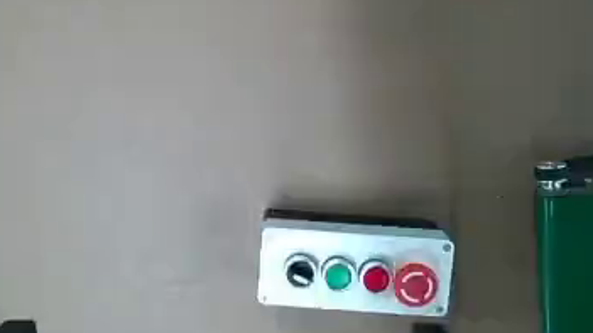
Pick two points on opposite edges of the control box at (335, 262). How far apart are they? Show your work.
Physical span ≈ 17.2 cm
Endpoints: (260, 256), (453, 272)
Span in pixels = sqrt((453 - 260)^2 + (272 - 256)^2) = 194 px
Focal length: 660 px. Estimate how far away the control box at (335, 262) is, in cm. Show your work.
Distance = focal length * physical span / span in pixels = 660 * 17.2 / 194 = 58.5 cm
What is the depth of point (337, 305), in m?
0.580
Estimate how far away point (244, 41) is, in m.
0.627
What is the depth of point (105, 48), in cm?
62.9
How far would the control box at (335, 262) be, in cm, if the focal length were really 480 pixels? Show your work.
Distance = focal length * physical span / span in pixels = 480 * 17.2 / 194 = 42.6 cm
